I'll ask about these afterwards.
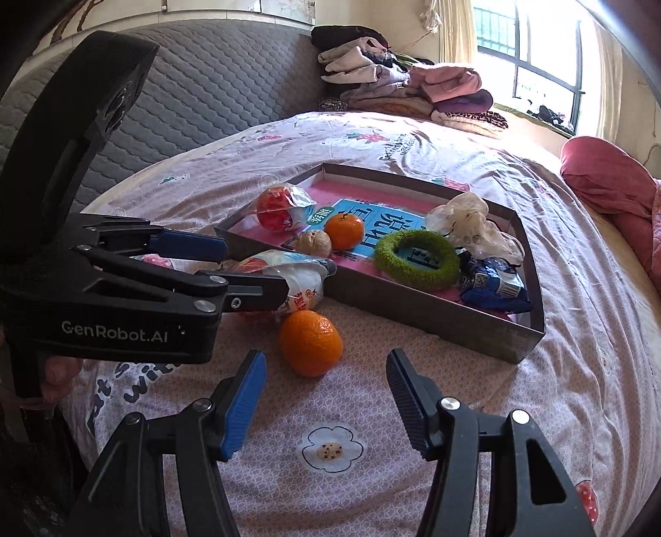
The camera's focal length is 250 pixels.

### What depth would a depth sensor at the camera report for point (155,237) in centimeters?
13.4 cm

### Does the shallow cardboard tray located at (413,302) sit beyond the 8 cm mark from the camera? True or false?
True

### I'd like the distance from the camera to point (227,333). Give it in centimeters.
17.5 cm

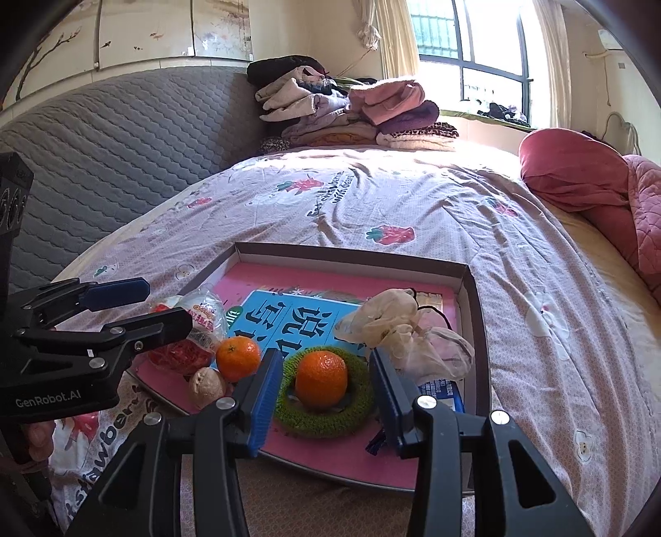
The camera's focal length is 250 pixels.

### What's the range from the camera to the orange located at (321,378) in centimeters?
15.6 cm

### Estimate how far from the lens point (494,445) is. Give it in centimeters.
5.3 cm

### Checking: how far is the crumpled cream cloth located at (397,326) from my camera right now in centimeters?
14.5 cm

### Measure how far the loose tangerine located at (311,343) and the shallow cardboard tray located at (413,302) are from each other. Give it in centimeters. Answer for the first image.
7.5 cm

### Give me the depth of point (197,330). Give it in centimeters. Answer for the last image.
16.9 cm

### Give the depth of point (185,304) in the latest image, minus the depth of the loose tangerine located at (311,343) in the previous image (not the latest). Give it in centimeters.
3.7 cm

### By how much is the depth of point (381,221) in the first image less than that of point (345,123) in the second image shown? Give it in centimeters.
75.8 cm

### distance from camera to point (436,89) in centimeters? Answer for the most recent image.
209.9 cm

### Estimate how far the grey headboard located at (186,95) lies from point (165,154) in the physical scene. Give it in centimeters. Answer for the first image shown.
22.7 cm

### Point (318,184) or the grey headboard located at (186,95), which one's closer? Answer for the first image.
Point (318,184)

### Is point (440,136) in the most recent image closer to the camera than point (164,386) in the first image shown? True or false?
False

